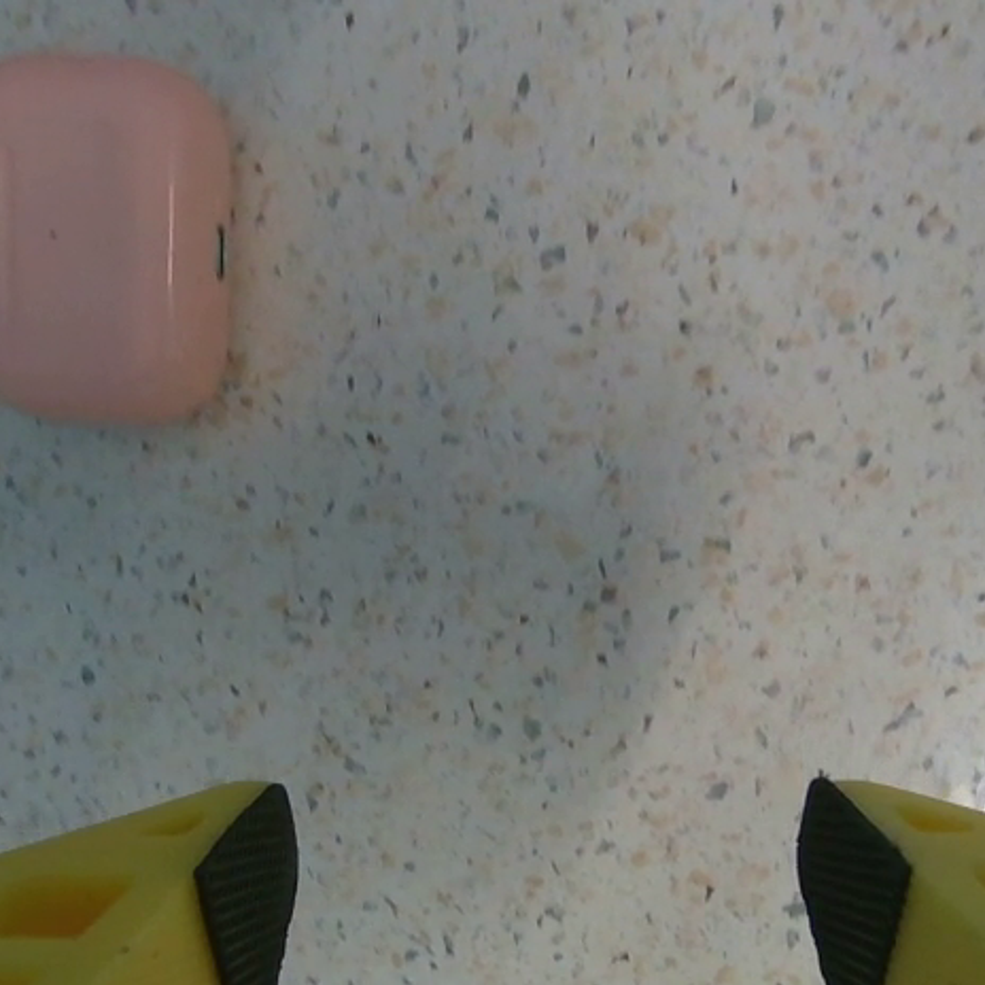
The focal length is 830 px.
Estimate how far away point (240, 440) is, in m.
0.153
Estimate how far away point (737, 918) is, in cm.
15.2
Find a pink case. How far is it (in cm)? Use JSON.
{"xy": [94, 158], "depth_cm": 12.8}
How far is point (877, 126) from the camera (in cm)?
13.0
